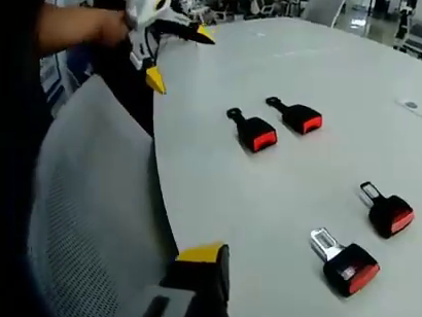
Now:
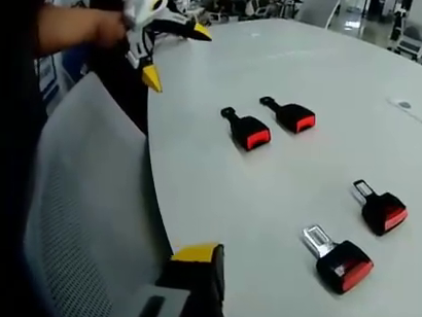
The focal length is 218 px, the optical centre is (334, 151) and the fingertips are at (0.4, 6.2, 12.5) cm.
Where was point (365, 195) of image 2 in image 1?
[372, 197]
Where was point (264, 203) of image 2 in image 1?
[270, 205]
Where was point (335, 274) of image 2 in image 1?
[342, 277]
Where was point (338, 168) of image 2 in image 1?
[344, 169]
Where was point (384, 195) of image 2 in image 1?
[391, 197]
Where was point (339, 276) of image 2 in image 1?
[345, 279]
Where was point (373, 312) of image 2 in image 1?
[378, 315]
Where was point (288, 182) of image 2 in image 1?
[295, 184]
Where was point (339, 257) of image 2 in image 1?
[345, 260]
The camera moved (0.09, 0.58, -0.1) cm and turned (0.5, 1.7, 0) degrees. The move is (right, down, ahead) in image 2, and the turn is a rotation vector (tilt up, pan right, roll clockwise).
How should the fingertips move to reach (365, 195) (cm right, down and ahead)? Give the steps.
Match in image 1: (372, 197)
Lens distortion: small
Without the rotation = (372, 197) rotated by (-0.5, -1.7, 0) degrees = (365, 199)
Parallax in y = 199 - 195 = 4 px, too small to triangulate
Estimated depth ≈ 30.4 cm
Right of the camera = (x - centre x) · depth / focal length = (365 - 334) · 30.4 / 218 = 4.3 cm
Down from the camera = (y - centre y) · depth / focal length = (195 - 151) · 30.4 / 218 = 6.1 cm
Offset = (right, down, depth) - fingertips = (4.3, 6.1, 30.4) - (0.4, 6.2, 12.5) = (3.9, -0.1, 17.9) cm
If I closed now, would that point be between the fingertips? no
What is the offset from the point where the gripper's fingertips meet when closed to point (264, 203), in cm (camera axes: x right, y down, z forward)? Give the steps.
Match in image 1: (270, 205)
Lens distortion: small
Without the rotation = (270, 205) rotated by (-0.5, -1.7, 0) degrees = (263, 208)
Parallax in y = 208 - 203 = 5 px, too small to triangulate
Estimated depth ≈ 27.7 cm
Right of the camera ≈ -9.6 cm
Down from the camera ≈ 6.9 cm
Offset = (right, down, depth) - fingertips = (-9.6, 6.9, 27.7) - (0.4, 6.2, 12.5) = (-10.0, 0.7, 15.2) cm
If I closed now, would that point be between the fingertips? no
